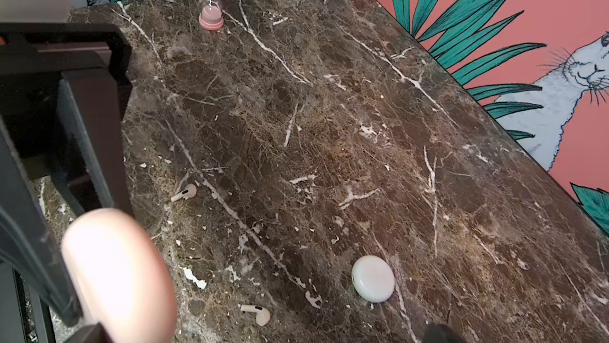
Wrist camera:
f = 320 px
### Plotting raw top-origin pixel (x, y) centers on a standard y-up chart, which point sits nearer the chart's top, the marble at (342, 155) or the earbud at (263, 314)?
the earbud

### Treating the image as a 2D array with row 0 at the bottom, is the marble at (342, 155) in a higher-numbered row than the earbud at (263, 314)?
yes

